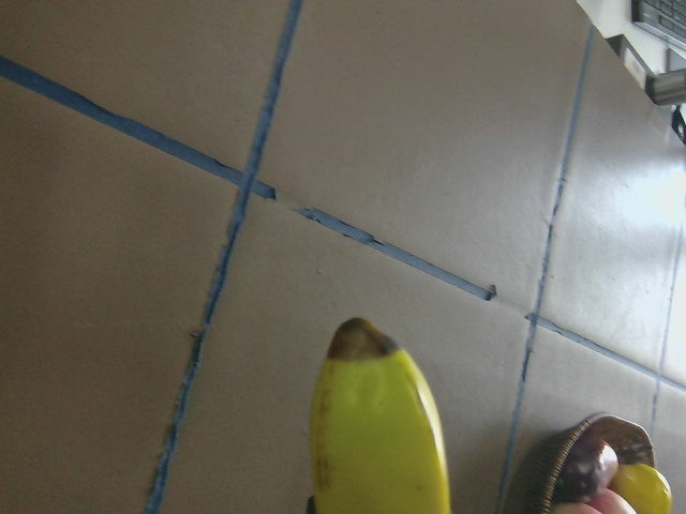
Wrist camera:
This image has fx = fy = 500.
What is the depth value of the surface at (85, 271)? Round it.
Answer: From the viewpoint of this photo, the surface at (85, 271) is 29 cm away.
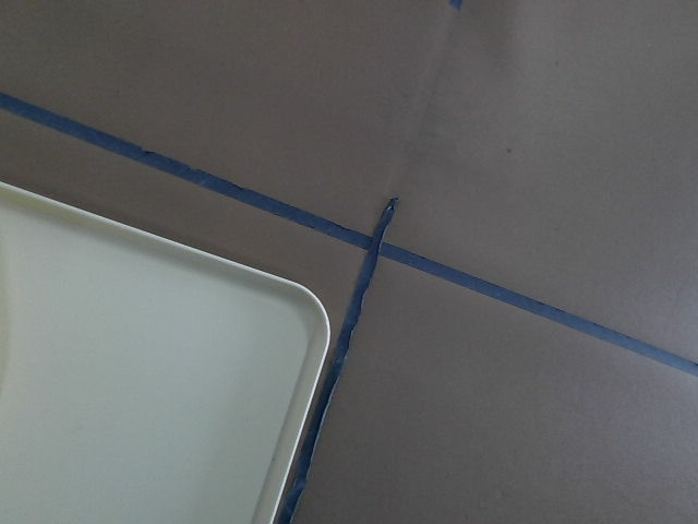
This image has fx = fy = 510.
What is the depth value of the surface at (561, 294)? Round it.
Answer: From the viewpoint of this photo, the surface at (561, 294) is 39 cm away.
